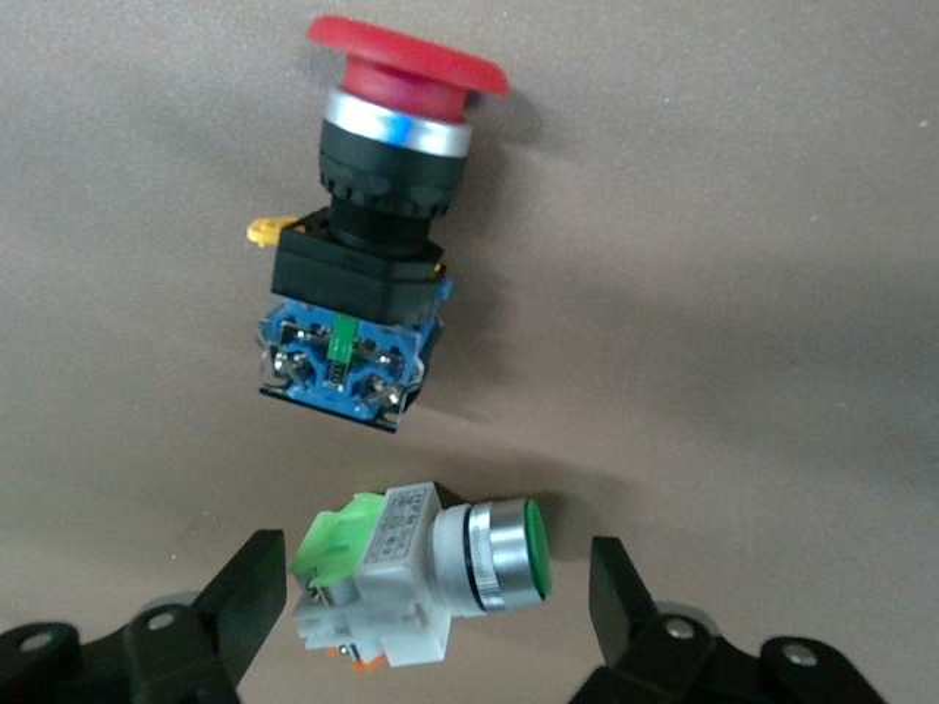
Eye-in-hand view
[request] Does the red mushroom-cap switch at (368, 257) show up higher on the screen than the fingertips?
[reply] yes
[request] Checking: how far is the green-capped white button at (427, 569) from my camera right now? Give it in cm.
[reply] approx. 13.4 centimeters
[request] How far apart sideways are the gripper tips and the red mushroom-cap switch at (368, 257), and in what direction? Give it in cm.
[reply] 1.0 centimeters to the left
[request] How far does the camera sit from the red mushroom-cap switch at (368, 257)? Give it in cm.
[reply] approx. 11.0 centimeters
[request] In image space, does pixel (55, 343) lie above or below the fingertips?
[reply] above
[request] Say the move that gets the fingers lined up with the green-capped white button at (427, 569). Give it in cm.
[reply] 0.1 centimeters to the left, 1.5 centimeters up
